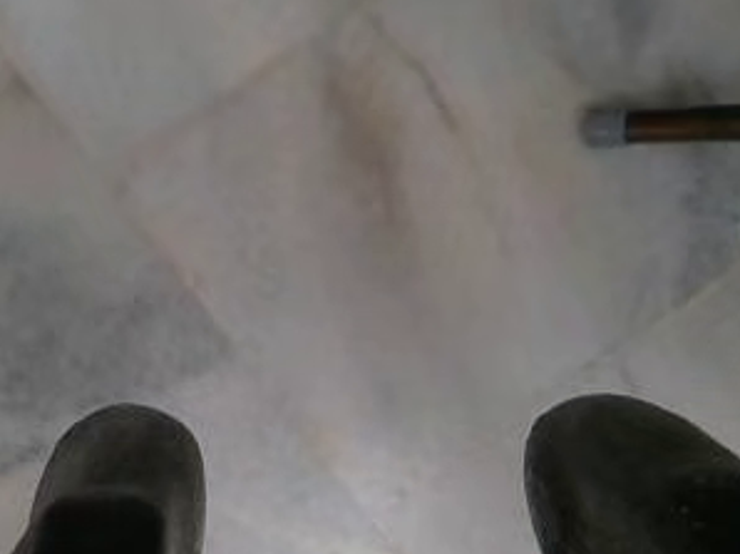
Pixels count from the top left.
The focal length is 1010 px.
> Does the spot at (207, 182) lie beyond 35 inches of the camera? (yes/no)
No.
> Please give distance of the spot at (463, 152) from the spot at (361, 237). In inches, please.
~3.4 inches
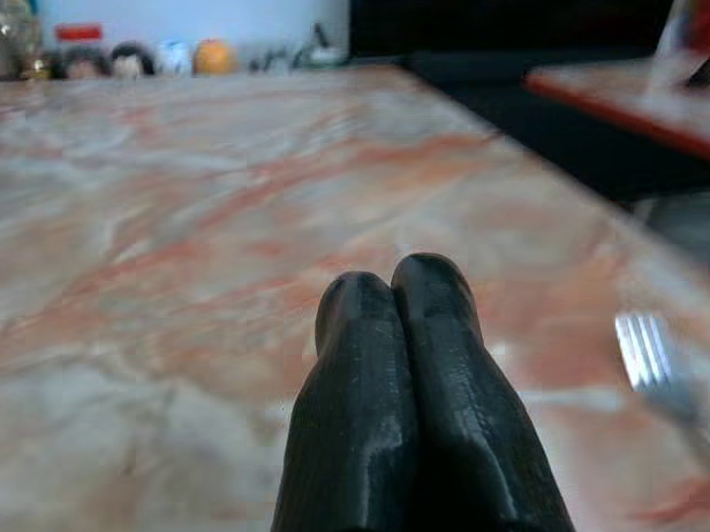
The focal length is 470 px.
> Does the spot at (96, 396) lie beyond 5 inches of the camera? (yes/no)
Yes.
> Please give distance of the spot at (629, 225) from the spot at (96, 396). In inches, please.
~13.9 inches
